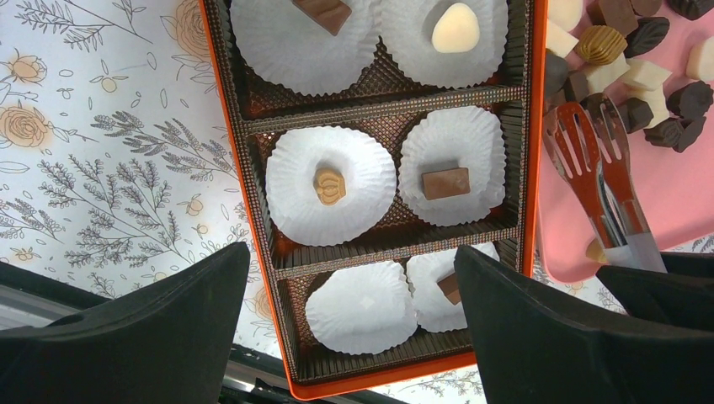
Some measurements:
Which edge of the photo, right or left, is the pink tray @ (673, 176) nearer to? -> Right
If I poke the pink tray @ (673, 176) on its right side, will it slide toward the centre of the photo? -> Yes
